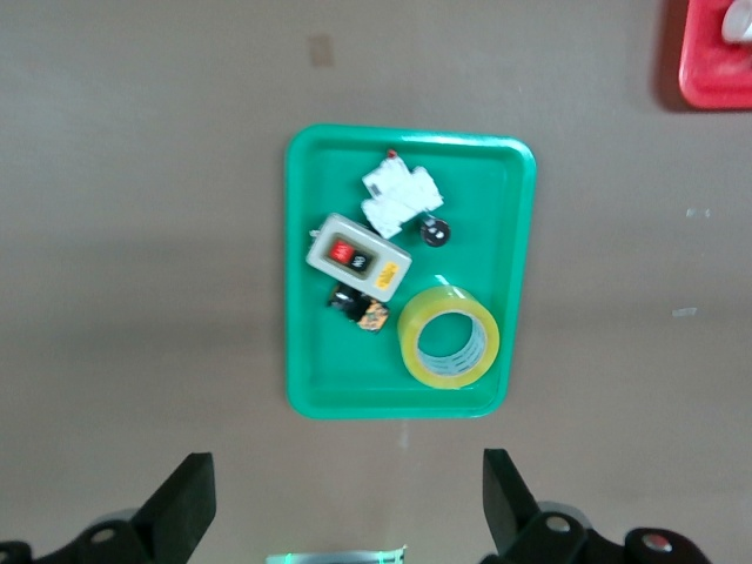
Hmm, which would you say is smaller in real life, the green tray at (348, 373) or the tape at (455, 370)?
Options: the green tray | the tape
the tape
To place the green tray at (348, 373) at the red tray at (717, 67), which direction across the image would it travel, left or right?
Options: left | right
right
To head to the red tray at (717, 67), should the tape at (455, 370) move down or up in the image?
Options: up | down
up
The tape at (455, 370) stays put; if you carried the red tray at (717, 67) there, would you move it right or left across the image?
Options: left | right
left
On the screen, which way vertically is the red tray at (717, 67) from the green tray at (348, 373)? Up or down?
Options: down | up
up
